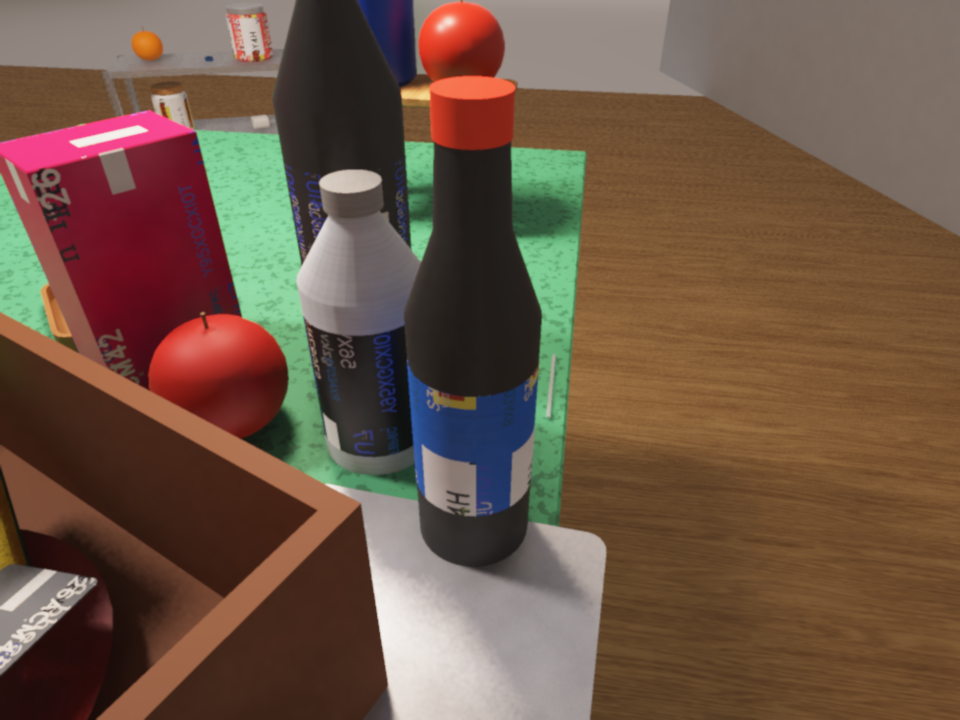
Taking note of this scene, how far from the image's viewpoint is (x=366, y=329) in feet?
1.109

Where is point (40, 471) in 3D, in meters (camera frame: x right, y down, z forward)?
(-0.261, 0.066, 0.394)

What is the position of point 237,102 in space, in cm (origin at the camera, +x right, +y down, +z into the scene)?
(-149.4, -158.7, 409.1)

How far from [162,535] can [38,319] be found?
0.312 m

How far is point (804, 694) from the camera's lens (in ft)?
3.817

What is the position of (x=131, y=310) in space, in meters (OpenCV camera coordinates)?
(-0.224, -0.032, 0.427)

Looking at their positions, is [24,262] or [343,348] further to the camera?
[24,262]

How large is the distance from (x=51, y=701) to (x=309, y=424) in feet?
0.657

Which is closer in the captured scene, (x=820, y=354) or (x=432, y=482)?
(x=432, y=482)

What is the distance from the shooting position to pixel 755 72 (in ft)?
12.206

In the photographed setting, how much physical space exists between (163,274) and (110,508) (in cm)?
15.6

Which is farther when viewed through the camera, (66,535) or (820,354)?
(820,354)

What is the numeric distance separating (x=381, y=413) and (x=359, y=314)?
0.066m

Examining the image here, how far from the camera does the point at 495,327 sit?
0.263 metres

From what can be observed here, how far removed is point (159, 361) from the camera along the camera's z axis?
385 millimetres

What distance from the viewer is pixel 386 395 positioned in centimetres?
36.6

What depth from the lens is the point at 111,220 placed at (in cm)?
39.5

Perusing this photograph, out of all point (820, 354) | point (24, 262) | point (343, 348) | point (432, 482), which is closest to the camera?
point (432, 482)

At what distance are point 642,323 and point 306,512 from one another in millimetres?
1979

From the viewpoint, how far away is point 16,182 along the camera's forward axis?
1.241 feet

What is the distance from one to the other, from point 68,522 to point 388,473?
0.577ft

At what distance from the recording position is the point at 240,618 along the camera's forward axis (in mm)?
190

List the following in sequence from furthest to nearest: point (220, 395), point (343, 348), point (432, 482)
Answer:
point (220, 395) → point (343, 348) → point (432, 482)
